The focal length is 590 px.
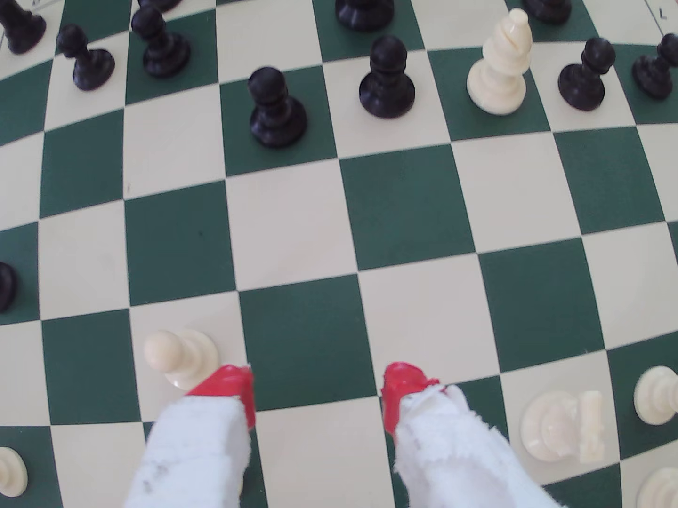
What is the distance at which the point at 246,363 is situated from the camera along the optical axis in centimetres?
16.9

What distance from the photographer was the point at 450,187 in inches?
7.11

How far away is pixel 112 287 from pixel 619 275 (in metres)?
0.17

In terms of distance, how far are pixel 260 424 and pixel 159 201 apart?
8.0 cm

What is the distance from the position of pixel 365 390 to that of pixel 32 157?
151 mm

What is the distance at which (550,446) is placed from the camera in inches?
5.56

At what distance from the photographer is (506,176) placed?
0.593 feet

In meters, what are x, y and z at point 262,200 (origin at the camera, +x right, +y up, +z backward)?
(-0.024, 0.017, -0.183)

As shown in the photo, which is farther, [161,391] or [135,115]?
[135,115]

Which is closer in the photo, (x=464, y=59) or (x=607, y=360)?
(x=607, y=360)

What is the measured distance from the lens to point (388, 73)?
16.9 centimetres

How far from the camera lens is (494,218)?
0.18m

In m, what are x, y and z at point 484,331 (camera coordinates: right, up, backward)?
(0.043, -0.023, -0.168)

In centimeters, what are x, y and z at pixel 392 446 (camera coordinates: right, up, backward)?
(1.6, -5.6, -16.0)

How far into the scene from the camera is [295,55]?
0.20m

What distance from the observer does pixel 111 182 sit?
0.19 m

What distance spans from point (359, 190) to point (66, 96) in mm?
123

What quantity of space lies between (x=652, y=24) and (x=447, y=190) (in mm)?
131

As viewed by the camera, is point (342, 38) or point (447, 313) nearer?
point (447, 313)

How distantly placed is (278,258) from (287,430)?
52mm

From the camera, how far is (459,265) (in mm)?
174
